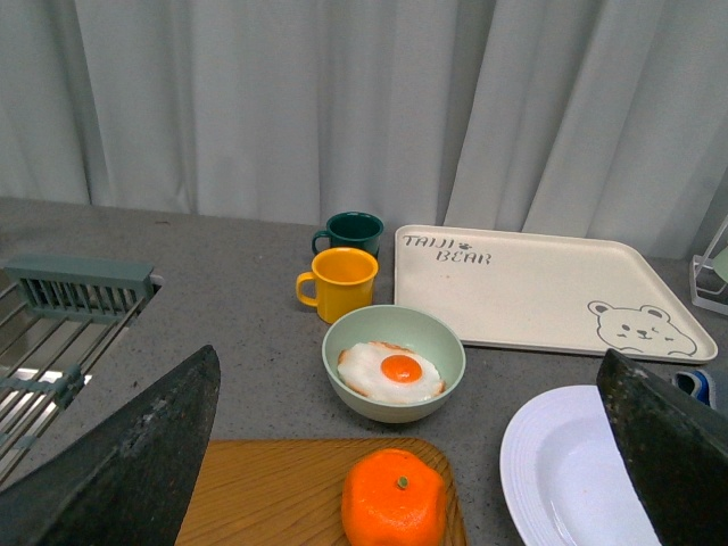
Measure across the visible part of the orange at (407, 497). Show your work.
Actual span ≈ 6.9 cm
Opposite edges: (342, 497), (445, 497)
Span in pixels = 445 - 342 = 103 px
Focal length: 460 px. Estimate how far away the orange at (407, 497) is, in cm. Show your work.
Depth = focal length * actual span / span in pixels = 460 * 6.9 / 103 = 30.8 cm
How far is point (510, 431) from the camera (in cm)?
38.7
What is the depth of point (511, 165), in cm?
67.7
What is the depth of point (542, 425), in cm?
40.0
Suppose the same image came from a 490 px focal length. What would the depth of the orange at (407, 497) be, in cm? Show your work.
Depth = focal length * actual span / span in pixels = 490 * 6.9 / 103 = 32.8 cm
